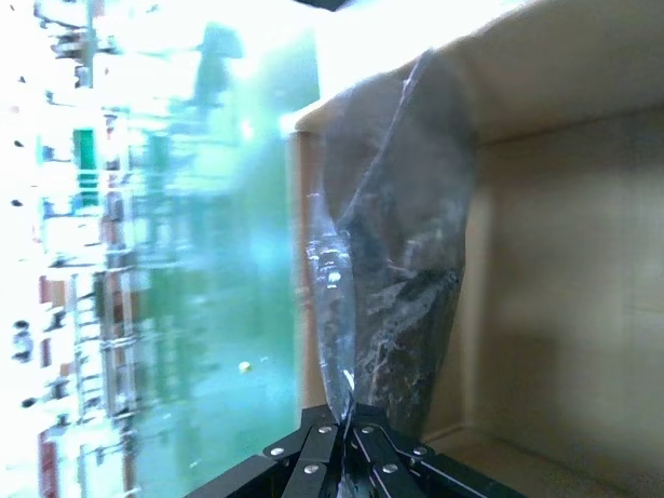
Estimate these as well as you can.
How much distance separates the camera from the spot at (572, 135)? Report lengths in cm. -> About 27.6 cm.
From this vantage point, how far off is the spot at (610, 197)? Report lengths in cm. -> The depth is 26.0 cm.
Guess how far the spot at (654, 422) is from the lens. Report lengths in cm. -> Estimated at 24.8 cm.
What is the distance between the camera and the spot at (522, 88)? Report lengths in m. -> Roughly 0.204 m.
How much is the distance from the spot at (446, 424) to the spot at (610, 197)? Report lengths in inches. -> My estimate is 8.4 in.
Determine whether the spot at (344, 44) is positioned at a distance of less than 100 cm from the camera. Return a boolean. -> true
